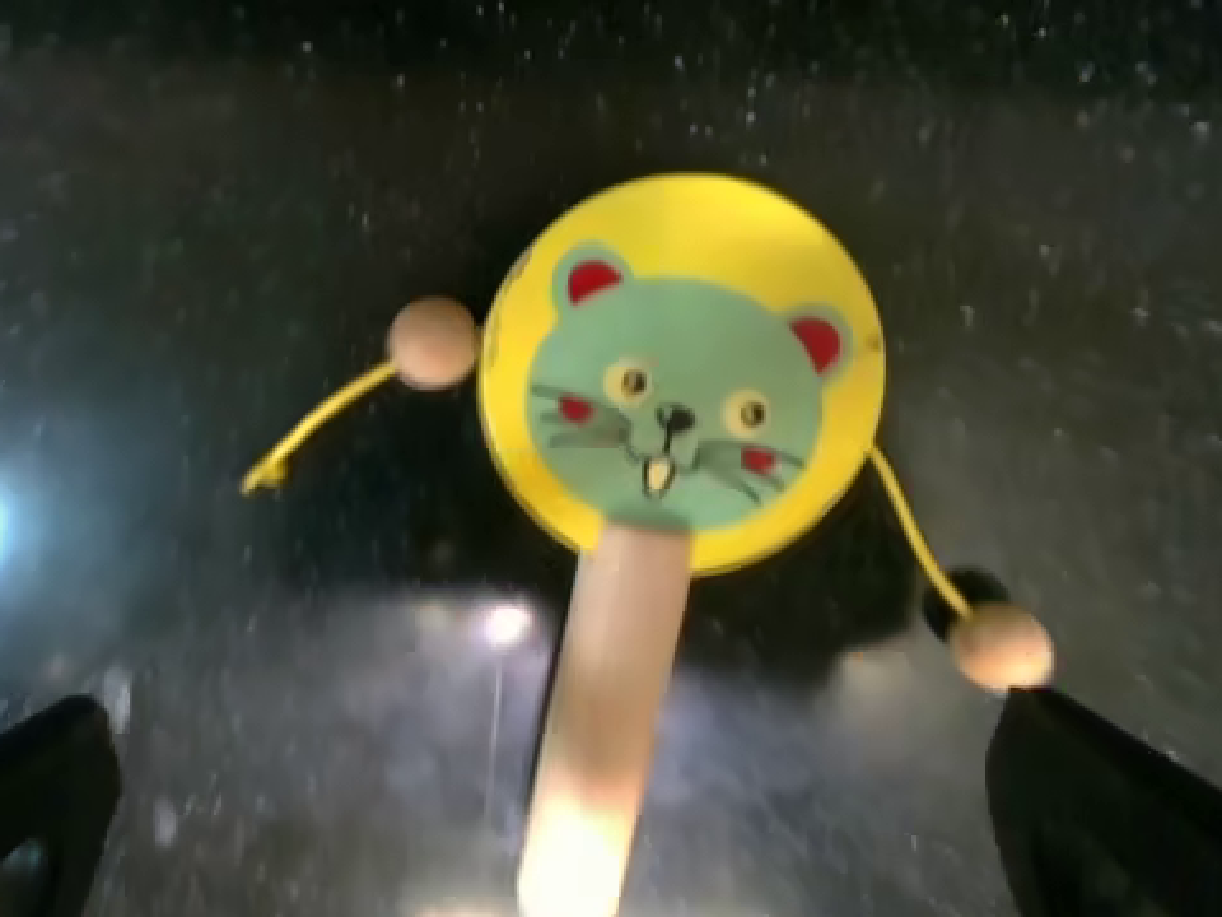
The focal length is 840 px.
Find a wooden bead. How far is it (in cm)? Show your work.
Position in the image: (431, 332)
Edges: (388, 343), (477, 343)
Size in the image = 477 - 388 = 89 px
Real size ~ 1.2 cm
Distance = focal length * real size / size in the image = 840 * 1.2 / 89 = 11.3 cm
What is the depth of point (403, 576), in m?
0.130
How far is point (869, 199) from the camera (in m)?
0.112
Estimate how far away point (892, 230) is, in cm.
11.3
